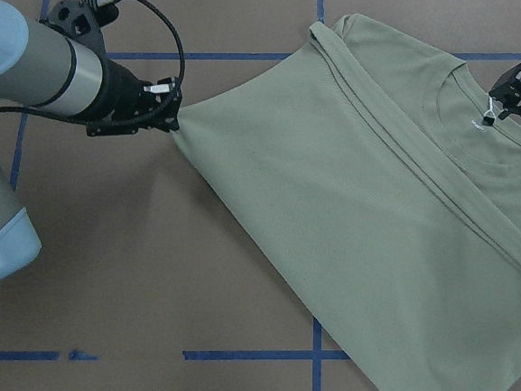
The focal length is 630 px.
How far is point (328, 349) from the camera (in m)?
0.76
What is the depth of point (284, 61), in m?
0.88
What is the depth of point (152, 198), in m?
0.82
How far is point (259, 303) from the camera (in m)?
0.78
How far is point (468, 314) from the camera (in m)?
0.77
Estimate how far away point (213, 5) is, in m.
0.93
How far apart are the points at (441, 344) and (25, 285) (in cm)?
51.5
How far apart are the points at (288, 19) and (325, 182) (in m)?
0.26
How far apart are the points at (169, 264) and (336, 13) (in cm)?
42.0
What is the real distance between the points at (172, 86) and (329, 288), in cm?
30.9
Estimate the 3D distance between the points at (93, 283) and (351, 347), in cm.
33.0
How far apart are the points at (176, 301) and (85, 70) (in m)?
0.33
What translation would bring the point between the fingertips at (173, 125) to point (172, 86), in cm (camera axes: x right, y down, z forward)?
2.3, -4.4, -9.5
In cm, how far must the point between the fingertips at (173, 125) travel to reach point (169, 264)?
17.4
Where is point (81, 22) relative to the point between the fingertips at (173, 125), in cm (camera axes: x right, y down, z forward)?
-6.1, -10.8, -14.1
